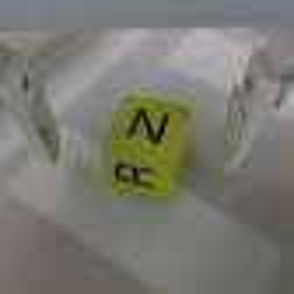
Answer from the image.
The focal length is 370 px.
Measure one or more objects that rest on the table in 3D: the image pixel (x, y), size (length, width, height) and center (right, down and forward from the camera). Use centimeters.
- yellow letter cube: [145, 145], [3.8, 3.7, 3.6], [0.1, 0.2, 18.7] cm

